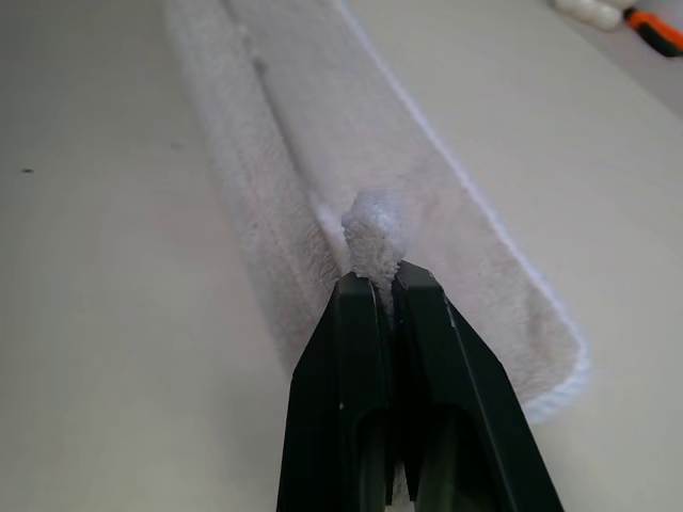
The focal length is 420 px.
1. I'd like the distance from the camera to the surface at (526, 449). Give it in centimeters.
5.6 centimeters
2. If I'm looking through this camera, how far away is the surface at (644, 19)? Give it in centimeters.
56.1 centimeters
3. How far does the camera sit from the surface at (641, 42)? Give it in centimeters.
55.3 centimeters
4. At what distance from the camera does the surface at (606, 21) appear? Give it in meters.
0.524 meters
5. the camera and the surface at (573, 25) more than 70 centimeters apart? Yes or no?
no
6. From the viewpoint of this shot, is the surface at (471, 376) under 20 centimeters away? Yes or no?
yes
